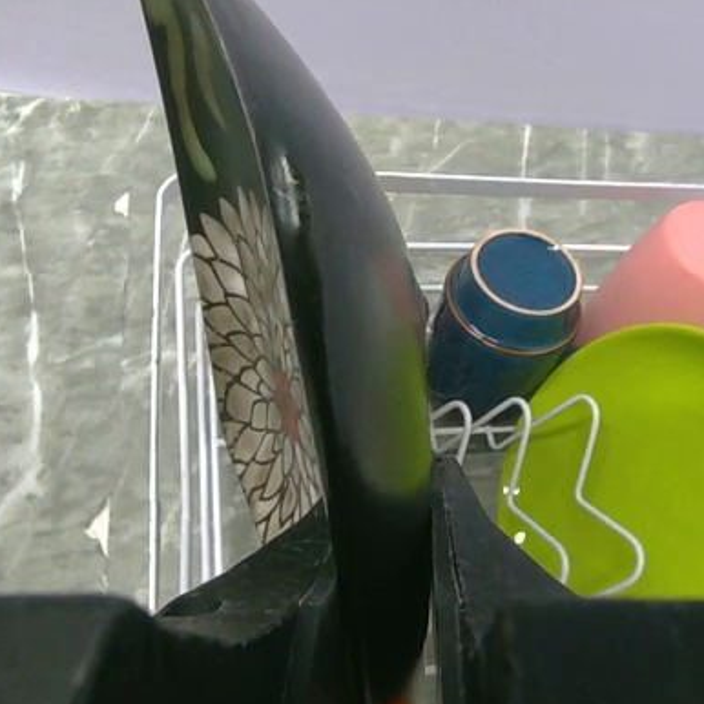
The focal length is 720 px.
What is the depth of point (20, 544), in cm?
31.1
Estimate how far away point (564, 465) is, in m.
0.316
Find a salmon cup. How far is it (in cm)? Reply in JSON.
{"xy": [681, 263], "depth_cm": 30.0}
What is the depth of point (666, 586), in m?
0.278
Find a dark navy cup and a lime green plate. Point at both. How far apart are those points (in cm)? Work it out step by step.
Dark navy cup: at (506, 309), depth ≈ 30.0 cm
Lime green plate: at (690, 465), depth ≈ 28.1 cm
Gap across the image ≈ 9.5 cm
Depth gap = 30.0 − 28.1 = 1.9 cm
Total distance = √(gap across the image² + depth gap²) = √(9.5² + 1.9²) = 9.7 cm
